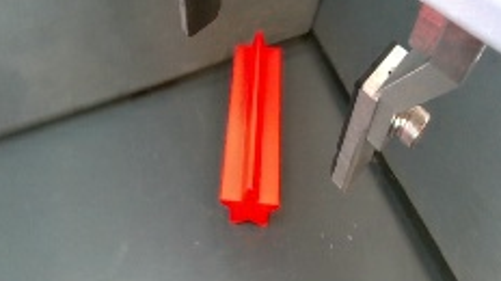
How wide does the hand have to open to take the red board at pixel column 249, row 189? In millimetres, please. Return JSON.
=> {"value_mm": 33}
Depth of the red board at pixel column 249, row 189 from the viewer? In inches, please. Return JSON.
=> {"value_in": 7.4}
